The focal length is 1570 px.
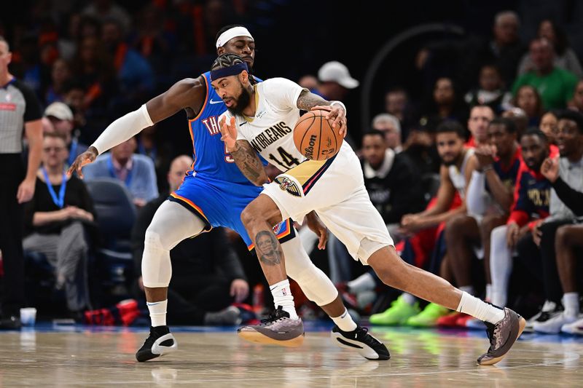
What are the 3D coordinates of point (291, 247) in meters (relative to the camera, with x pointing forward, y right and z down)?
(9.17, 0.00, 0.31)

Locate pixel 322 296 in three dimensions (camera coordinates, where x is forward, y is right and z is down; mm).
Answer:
(9091, 179, 594)

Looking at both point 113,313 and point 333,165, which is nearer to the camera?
point 333,165

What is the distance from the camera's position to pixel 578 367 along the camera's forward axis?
8.26 meters

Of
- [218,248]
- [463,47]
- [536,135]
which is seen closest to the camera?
[536,135]

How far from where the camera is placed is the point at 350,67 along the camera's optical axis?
2269cm

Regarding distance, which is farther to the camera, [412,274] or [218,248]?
[218,248]

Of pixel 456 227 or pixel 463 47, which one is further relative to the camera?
pixel 463 47

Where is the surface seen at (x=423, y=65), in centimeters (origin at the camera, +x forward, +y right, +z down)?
(2022, 169, -166)

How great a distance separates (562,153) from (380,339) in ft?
7.33

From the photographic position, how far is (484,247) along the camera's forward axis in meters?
13.8

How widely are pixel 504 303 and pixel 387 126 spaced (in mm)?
4618

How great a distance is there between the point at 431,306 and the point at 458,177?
1.25 meters

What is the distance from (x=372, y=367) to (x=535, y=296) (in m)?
6.01

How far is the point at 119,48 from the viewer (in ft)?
73.8

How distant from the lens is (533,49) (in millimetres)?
17040

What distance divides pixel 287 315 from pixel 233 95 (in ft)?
4.86

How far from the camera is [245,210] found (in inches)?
330

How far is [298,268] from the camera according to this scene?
905 cm

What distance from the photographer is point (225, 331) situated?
44.6 ft

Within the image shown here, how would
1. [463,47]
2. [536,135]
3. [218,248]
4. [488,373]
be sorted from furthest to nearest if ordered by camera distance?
[463,47] → [218,248] → [536,135] → [488,373]

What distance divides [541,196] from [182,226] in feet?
16.6

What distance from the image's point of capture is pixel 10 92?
13221mm
